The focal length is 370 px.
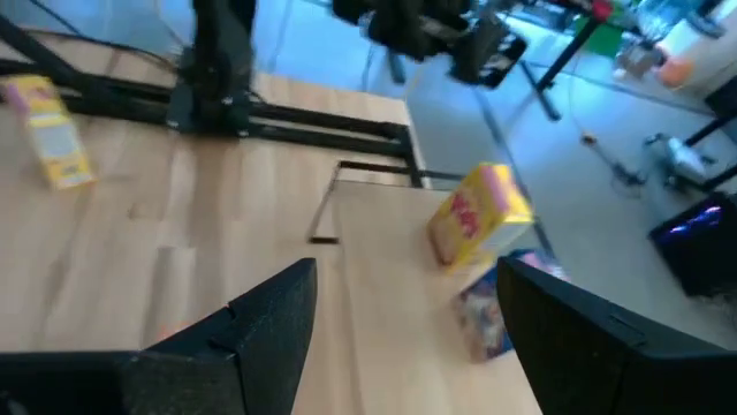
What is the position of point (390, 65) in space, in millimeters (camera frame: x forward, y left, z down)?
(2606, -108, -996)

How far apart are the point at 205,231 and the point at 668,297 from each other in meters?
2.587

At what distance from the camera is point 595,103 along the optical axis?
11.217 feet

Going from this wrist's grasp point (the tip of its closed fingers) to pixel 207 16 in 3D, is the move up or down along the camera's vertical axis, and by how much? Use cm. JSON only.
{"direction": "up", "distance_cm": 27.1}

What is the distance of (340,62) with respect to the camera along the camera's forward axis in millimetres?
2293

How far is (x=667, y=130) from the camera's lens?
352.7 cm

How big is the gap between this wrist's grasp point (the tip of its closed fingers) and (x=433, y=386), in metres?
0.297

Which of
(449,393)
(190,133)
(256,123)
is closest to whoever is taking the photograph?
(449,393)

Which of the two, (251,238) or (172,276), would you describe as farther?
(251,238)

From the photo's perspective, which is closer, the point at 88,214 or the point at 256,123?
the point at 88,214

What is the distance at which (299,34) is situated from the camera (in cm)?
232.5

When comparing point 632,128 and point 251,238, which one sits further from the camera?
point 632,128

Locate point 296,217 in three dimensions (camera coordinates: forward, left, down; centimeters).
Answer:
(59.2, 12.5, 1.5)

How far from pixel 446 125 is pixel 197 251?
83.90 inches

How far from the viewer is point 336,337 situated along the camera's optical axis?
504 millimetres

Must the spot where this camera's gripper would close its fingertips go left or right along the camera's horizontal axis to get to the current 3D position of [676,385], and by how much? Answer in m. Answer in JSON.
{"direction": "right", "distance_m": 0.029}

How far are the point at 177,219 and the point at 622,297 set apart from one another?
2.265m

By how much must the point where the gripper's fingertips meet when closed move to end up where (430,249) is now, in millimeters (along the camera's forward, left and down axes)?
(346, -56, 32)

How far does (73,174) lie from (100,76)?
208 mm

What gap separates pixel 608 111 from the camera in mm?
3396

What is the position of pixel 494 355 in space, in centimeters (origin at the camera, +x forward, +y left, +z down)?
(36.3, -11.6, 14.4)

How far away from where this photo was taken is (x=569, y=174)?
2.581m

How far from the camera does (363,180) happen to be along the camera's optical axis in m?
0.688

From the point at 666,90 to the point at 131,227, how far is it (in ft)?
17.169

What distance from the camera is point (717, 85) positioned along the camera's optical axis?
3.849 metres

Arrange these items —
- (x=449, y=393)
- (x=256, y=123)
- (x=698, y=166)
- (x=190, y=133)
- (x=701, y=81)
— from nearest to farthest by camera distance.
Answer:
(x=449, y=393), (x=190, y=133), (x=256, y=123), (x=698, y=166), (x=701, y=81)

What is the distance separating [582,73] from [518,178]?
2108 mm
